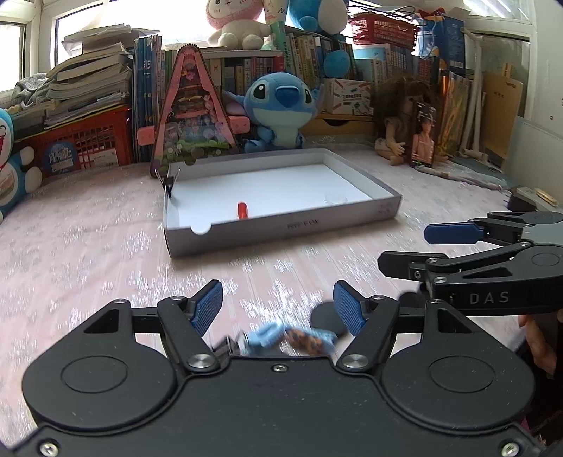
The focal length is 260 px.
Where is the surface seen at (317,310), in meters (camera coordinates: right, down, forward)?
(0.030, 0.071, 0.200)

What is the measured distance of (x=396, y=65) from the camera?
2.035ft

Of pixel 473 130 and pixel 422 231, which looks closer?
pixel 422 231

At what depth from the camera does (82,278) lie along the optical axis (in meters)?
0.215

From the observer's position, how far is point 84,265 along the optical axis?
0.757ft

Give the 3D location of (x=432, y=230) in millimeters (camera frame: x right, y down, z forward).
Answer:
(131, 8, 199)

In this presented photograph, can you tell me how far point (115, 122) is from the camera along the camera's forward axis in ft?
1.480

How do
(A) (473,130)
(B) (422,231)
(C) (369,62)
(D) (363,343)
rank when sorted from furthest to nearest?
(A) (473,130), (C) (369,62), (B) (422,231), (D) (363,343)

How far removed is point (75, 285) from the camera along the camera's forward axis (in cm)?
20.4

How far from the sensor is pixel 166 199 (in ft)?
1.028

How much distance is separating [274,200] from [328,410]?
0.341m

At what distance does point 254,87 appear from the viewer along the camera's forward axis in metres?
0.473

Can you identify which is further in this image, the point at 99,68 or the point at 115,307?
the point at 99,68

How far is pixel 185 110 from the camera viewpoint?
0.438m

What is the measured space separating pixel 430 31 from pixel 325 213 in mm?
830

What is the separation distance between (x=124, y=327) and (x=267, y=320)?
14.2 centimetres

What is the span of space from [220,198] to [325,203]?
15.2cm

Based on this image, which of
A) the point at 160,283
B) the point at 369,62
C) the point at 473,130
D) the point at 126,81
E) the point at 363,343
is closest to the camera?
the point at 363,343

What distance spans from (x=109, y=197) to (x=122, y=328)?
395 millimetres

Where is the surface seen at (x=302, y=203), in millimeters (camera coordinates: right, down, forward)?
(32, -26, 369)

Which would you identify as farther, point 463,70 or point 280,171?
point 463,70

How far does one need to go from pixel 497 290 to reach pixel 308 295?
6.41 inches

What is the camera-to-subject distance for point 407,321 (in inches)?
3.32
